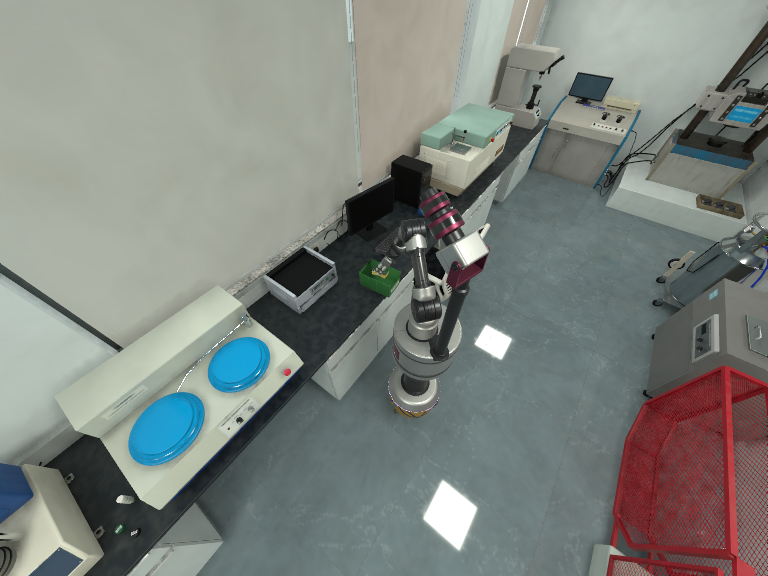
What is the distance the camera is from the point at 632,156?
4.166 meters

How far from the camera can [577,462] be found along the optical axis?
200.9cm

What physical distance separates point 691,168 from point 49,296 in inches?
230.53

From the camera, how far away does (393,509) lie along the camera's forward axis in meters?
1.835

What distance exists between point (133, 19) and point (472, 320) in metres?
2.749

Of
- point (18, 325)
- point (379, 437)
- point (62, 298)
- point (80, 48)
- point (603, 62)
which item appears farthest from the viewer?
point (603, 62)

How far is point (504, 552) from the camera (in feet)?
5.605

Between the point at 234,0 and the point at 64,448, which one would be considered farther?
the point at 64,448

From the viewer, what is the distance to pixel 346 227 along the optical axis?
90.88 inches

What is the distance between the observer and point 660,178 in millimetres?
3787

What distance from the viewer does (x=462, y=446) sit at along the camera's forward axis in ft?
6.786

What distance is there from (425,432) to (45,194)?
2.314m

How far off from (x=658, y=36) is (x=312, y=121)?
4.696m

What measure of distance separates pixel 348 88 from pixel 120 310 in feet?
5.627

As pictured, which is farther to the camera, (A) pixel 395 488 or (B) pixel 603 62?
(B) pixel 603 62

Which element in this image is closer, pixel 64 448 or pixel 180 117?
pixel 180 117

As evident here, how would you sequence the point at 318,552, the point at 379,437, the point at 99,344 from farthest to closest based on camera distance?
the point at 379,437, the point at 318,552, the point at 99,344

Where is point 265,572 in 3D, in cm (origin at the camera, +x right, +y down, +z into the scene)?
(-68.3, 163.9, 164.8)

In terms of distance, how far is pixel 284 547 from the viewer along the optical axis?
1.716m

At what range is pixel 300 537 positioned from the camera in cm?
174.6

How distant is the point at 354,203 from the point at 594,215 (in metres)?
3.602

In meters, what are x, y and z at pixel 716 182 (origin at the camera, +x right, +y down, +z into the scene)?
(4.073, -1.292, 3.503)

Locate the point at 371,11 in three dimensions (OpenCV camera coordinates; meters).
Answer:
(-0.072, -1.585, 1.638)
